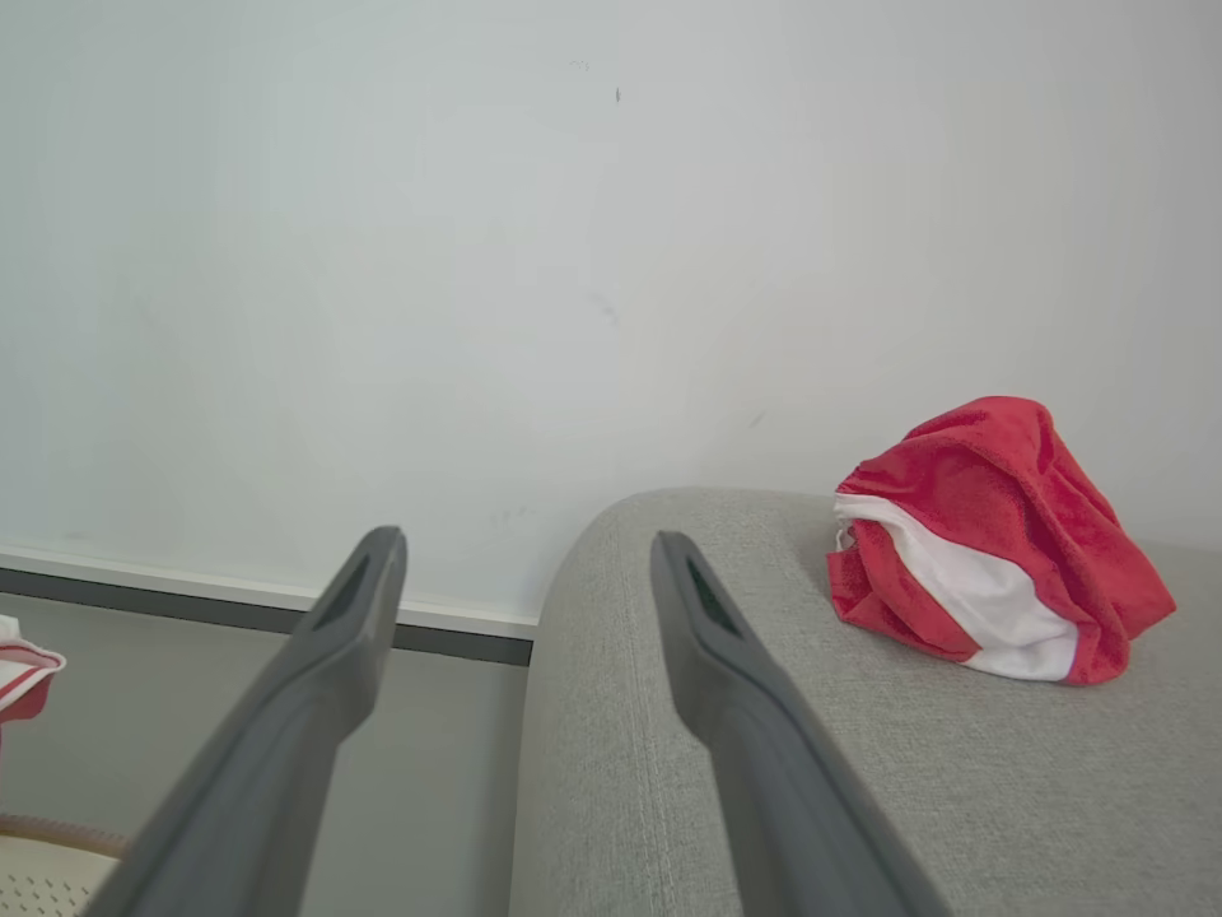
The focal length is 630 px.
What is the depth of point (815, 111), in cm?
45.9
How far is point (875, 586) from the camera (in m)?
0.296
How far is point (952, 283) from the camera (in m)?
0.510
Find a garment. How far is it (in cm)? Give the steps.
Pixel: (987, 562)
Endpoints: (897, 445), (1056, 680)
Span in the image = sqrt((1056 - 897)^2 + (680 - 445)^2) = 284 px
Real span ≈ 12.4 cm
Depth = focal length * real span / span in the image = 630 * 12.4 / 284 = 27.5 cm
